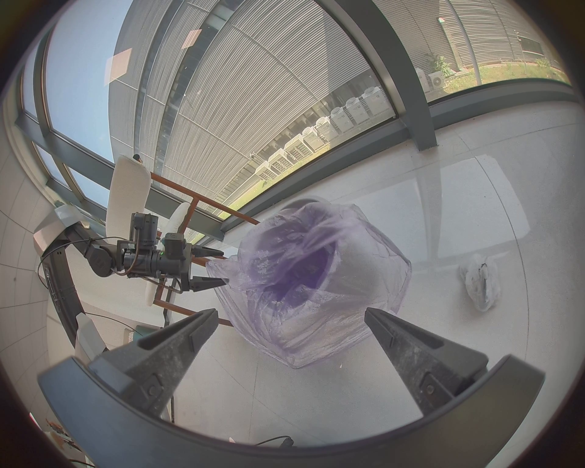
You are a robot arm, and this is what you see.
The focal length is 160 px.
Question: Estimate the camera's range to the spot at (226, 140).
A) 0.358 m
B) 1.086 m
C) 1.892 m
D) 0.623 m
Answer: D) 0.623 m

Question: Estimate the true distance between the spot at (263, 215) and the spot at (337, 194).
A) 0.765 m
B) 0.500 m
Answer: B) 0.500 m

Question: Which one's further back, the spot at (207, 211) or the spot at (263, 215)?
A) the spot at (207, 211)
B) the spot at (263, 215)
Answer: A) the spot at (207, 211)

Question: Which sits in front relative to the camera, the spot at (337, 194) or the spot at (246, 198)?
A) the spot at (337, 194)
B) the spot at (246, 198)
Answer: A) the spot at (337, 194)

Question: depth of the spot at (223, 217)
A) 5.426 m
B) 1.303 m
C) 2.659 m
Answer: B) 1.303 m

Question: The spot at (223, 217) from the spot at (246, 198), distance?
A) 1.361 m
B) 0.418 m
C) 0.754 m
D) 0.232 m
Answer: B) 0.418 m

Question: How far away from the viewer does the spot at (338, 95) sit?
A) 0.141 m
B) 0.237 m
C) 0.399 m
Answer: C) 0.399 m

